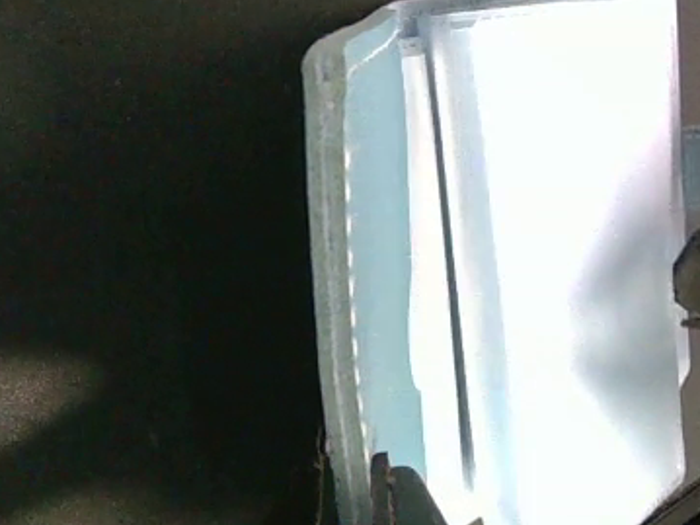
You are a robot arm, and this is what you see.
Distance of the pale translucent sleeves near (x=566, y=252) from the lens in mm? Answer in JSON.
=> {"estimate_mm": 139}
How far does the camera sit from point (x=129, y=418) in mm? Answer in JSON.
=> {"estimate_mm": 108}
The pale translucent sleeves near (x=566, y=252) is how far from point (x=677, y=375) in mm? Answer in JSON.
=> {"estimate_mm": 51}
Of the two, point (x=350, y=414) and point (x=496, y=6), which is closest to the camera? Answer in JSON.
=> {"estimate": "point (x=350, y=414)"}
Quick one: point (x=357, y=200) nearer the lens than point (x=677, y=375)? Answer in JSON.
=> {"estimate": true}
